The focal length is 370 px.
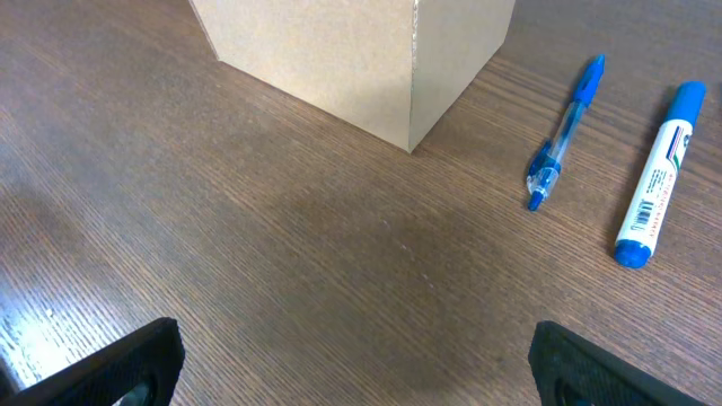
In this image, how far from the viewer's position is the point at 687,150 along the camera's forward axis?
0.718 feet

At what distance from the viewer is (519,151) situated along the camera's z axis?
23.1cm

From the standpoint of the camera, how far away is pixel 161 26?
13.85 inches

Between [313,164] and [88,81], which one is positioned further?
[88,81]

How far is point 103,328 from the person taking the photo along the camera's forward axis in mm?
198

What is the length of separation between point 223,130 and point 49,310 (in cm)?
15.2

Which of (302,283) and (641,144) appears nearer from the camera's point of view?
(302,283)

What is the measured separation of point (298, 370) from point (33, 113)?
31.3 cm

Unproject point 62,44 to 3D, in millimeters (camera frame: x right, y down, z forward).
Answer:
(-287, -153, 353)

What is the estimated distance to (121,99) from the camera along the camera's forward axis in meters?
0.299

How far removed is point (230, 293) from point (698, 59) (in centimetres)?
35.1

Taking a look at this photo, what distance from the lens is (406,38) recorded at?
0.173m

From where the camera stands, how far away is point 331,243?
211 millimetres

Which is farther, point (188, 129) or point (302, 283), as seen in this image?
point (188, 129)

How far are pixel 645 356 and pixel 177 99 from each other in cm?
33.9

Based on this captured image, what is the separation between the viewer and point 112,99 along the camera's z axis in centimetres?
30.0

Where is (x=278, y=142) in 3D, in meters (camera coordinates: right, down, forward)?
(-0.056, -0.041, 0.256)
